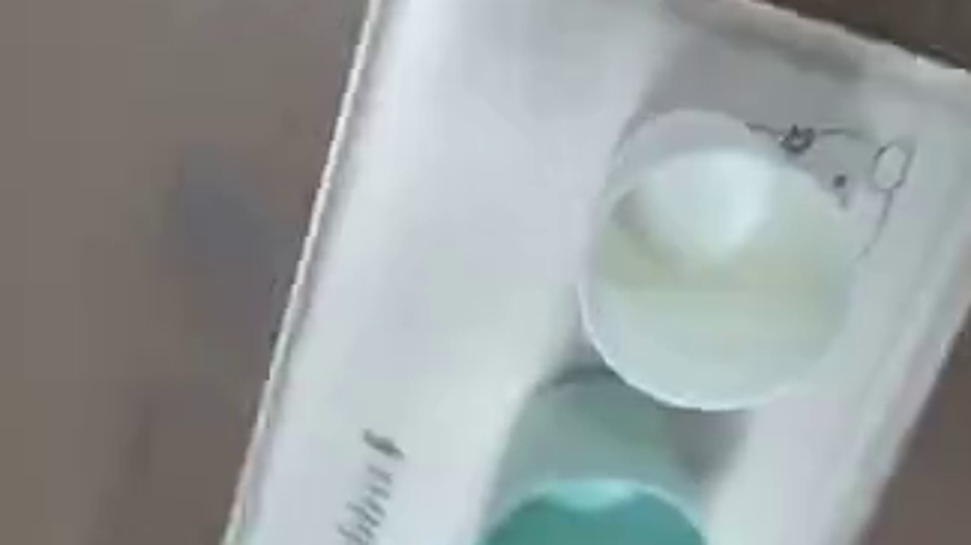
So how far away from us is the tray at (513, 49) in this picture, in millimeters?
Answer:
372 mm
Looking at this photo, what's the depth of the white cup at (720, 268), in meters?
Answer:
0.400 m
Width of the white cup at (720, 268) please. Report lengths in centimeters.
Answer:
8.5 cm
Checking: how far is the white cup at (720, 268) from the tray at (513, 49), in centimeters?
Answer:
10.3 cm
